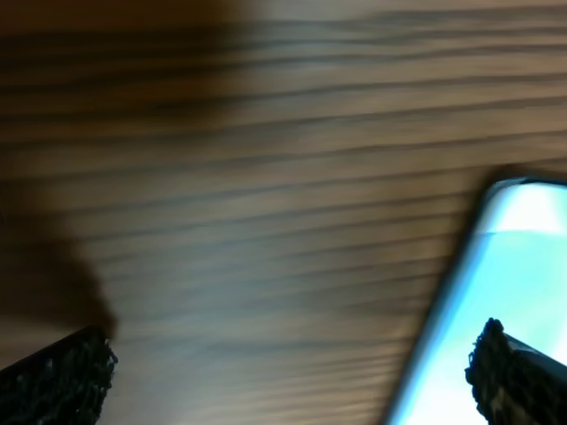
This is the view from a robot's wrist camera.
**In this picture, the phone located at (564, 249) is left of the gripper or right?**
right

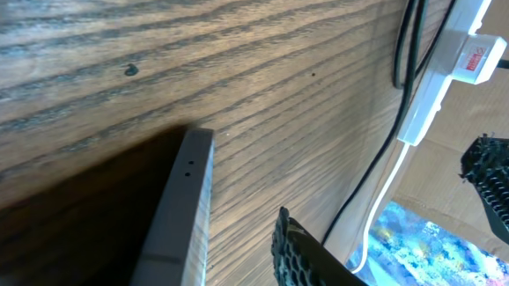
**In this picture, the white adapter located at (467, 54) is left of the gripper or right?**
right

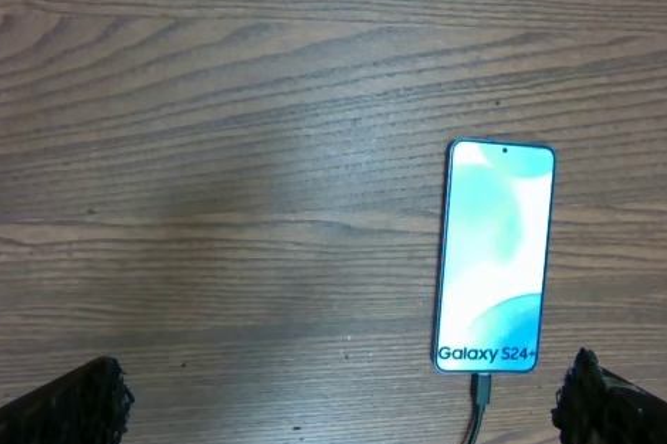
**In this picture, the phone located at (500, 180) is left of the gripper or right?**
right

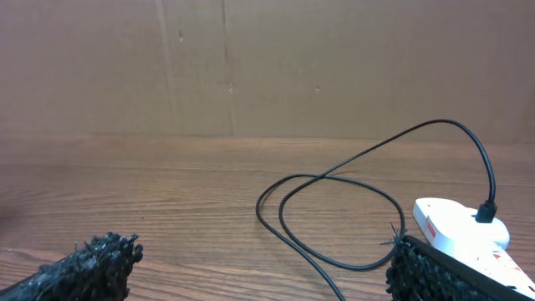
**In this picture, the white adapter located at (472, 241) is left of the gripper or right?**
right

